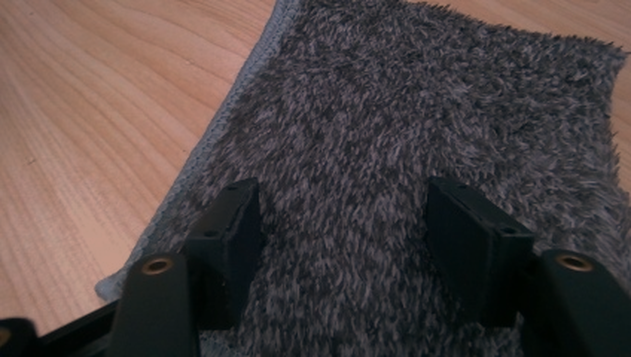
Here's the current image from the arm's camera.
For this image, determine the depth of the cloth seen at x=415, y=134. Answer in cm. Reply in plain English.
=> About 11.4 cm from the camera.
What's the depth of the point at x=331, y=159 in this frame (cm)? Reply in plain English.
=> Roughly 10.5 cm from the viewpoint.
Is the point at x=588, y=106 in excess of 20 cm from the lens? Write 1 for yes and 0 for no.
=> 0
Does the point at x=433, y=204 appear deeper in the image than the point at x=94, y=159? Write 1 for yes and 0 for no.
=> 0
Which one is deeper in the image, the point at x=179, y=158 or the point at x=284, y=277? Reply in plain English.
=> The point at x=179, y=158 is further away.
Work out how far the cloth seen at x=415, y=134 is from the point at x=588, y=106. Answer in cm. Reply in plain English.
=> I'd say 7.1 cm.
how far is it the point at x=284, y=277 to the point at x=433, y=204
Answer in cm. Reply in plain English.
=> Roughly 4.5 cm.
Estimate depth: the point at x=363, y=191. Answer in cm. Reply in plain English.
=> Approximately 9.9 cm.
